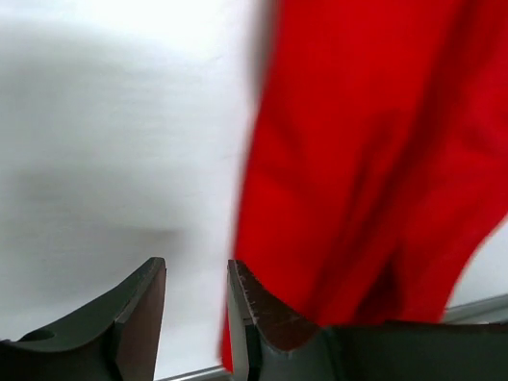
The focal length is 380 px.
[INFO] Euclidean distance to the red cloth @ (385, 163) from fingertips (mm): 127
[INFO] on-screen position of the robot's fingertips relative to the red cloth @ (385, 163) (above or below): below
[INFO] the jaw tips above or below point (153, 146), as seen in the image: below
